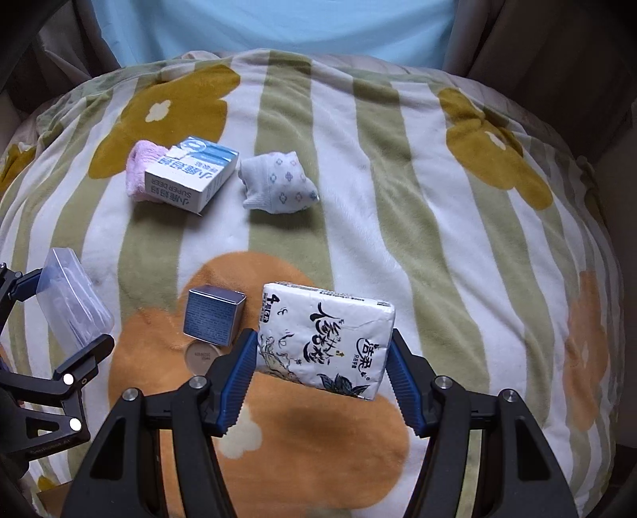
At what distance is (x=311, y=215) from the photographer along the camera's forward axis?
0.747 ft

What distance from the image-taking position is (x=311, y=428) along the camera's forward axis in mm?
161

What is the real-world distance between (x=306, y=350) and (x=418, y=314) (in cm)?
12.7

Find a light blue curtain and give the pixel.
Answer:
(278, 24)

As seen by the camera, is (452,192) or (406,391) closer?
(406,391)

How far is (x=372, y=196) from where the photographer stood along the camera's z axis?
9.92 inches

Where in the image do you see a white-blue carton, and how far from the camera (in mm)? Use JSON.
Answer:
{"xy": [191, 177], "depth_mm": 181}

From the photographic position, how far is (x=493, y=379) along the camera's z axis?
17.4 cm

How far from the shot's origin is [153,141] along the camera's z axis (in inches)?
9.42

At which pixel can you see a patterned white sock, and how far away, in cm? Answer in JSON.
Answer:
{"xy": [278, 185], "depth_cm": 19.5}

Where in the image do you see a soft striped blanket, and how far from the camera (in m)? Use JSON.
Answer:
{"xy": [398, 199], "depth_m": 0.258}

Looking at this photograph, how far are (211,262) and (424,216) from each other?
0.225 m

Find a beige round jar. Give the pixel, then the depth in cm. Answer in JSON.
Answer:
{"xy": [203, 354], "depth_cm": 16.0}

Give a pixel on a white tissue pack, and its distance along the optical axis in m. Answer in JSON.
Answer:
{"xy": [325, 339], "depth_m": 0.104}

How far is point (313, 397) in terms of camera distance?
0.172 metres

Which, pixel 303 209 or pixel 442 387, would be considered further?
pixel 303 209

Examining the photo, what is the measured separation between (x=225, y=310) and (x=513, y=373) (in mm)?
276

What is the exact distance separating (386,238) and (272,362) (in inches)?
6.79

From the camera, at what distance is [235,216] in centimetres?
21.5

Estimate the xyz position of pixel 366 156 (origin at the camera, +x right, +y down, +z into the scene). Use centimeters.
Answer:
(5.8, -14.3, 27.4)

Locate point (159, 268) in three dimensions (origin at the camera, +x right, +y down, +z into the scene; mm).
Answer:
(-144, -4, 187)

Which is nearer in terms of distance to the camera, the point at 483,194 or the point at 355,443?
the point at 355,443

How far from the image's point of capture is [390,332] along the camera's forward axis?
0.331 feet
